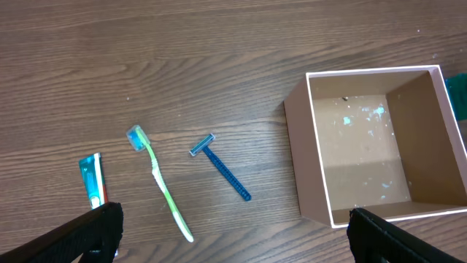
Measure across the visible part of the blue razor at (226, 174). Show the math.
Actual size ≈ 11.2 cm
Edge pixels: (200, 142), (248, 200)
Size in the image = √((248 − 200)² + (200 − 142)²) = 75 px
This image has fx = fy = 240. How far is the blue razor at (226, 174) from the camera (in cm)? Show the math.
Depth = focal length × actual size / size in the image = 240 × 11.2 / 75 = 35.8 cm
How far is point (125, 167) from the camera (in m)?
0.355
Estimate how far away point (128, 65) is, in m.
0.390
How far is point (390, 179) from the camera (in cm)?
37.8
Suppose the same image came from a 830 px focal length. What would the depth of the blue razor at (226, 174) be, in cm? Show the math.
Depth = focal length × actual size / size in the image = 830 × 11.2 / 75 = 123.9 cm
